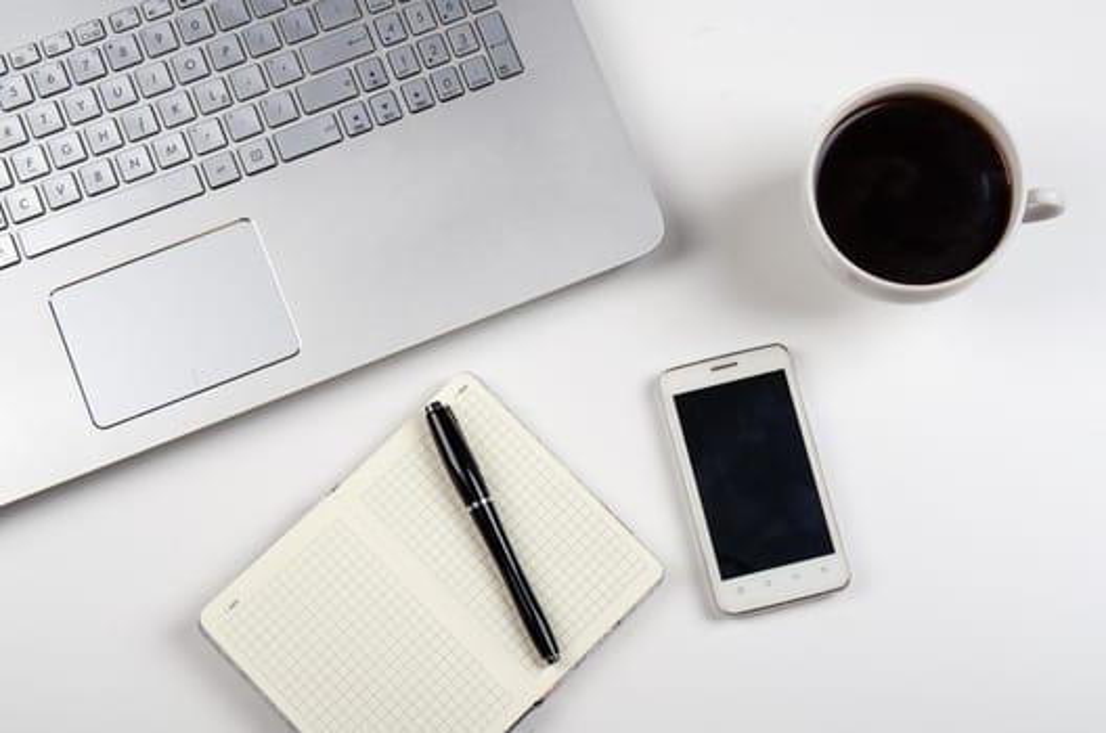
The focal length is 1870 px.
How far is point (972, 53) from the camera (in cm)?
93.8
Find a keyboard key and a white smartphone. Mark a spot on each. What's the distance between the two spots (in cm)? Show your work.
Keyboard key: pixel (112, 210), depth ≈ 88.8 cm
White smartphone: pixel (753, 480), depth ≈ 91.0 cm
Difference in the image plane ≈ 33.4 cm
Depth difference = 91.0 - 88.8 = 2.2 cm
Straight-line distance = √(difference in the image plane² + depth difference²) = √(33.4² + 2.2²) = 33.5 cm
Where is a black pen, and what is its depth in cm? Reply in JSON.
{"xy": [489, 524], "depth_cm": 89.5}
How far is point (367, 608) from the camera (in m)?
0.901
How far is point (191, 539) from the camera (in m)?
0.909
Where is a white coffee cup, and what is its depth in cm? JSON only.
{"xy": [1014, 170], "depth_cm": 84.4}
